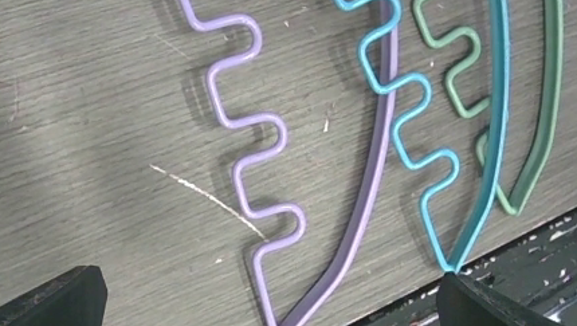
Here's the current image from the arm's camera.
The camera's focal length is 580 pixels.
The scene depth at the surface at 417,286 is 355 mm.
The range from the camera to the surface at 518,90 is 378 mm.
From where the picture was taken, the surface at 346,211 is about 331 mm away.
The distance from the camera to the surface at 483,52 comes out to 364 mm.
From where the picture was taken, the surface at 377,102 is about 335 mm away.
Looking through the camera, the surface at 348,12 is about 324 mm away.
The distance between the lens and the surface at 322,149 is 322 mm.
